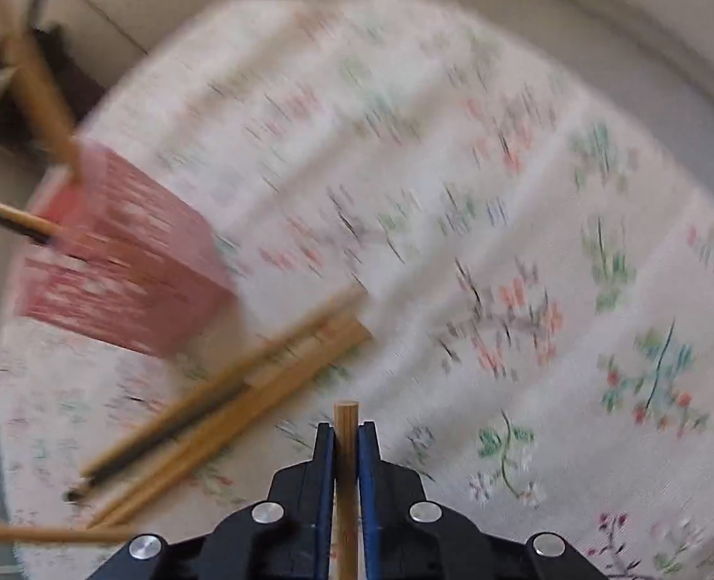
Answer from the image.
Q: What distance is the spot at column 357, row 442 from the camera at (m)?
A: I'd estimate 0.111 m.
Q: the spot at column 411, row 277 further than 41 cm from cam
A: no
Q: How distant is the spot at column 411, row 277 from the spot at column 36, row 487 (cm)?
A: 38.5 cm
